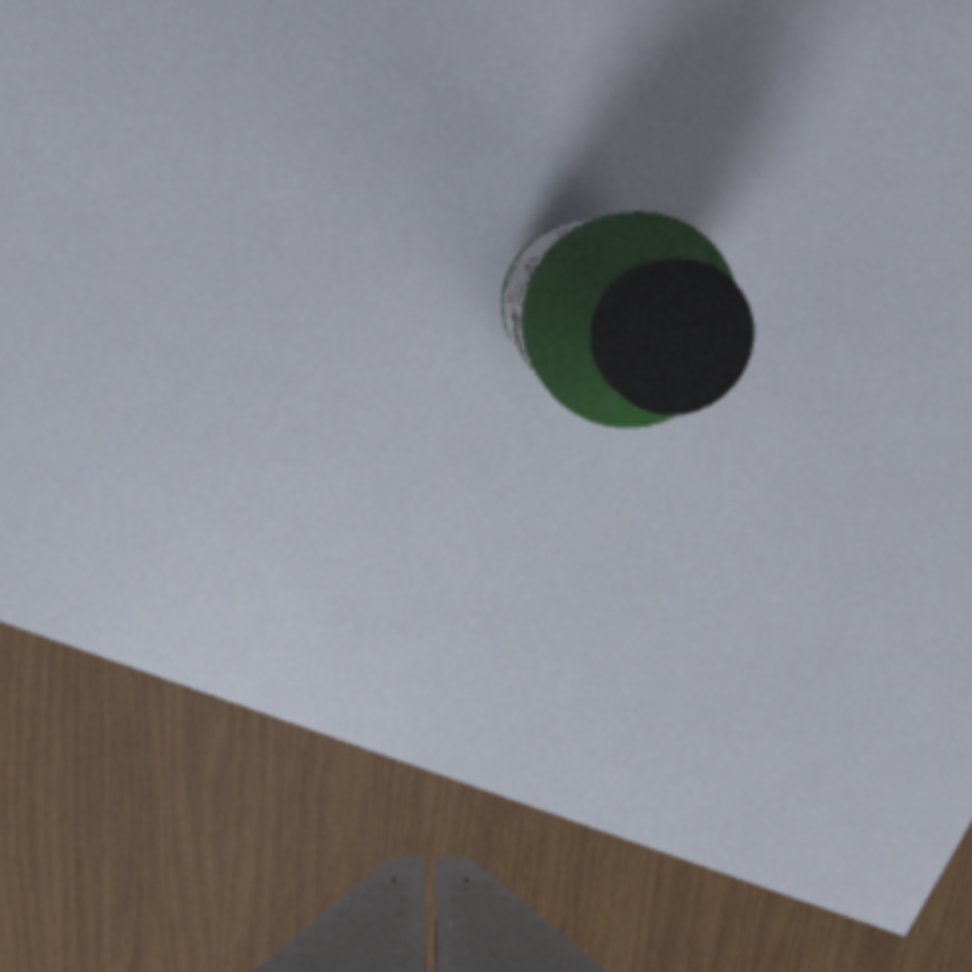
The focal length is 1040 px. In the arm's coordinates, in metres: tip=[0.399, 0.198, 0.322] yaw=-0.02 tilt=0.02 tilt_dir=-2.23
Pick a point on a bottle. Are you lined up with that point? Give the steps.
Bottle: at (639, 325)
Going straight down, the gripper lands at: (438, 454)
Offset right in the image ≈ 0.040 m
Offset up in the image ≈ 0.056 m
Image right, in the arm's axes = (cos(yaw), sin(yaw)) = (cos(-0.02), sin(-0.02)) = (1.000, -0.020)
Image up, in the arm's axes = (-sin(yaw), cos(yaw)) = (0.020, 1.000)
Move = offset right * image right + offset up * image up = 0.040 * (1.000, -0.020) + 0.056 * (0.020, 1.000) = (0.041, 0.055) m
New position = tip + move = (0.399, 0.198) + (0.041, 0.055) = (0.440, 0.253) m
Distance to move = sqrt(0.041^2 + 0.055^2) = 0.069 m
Lined up (within 0.02 m)? 0.069 >= 0.02, so no
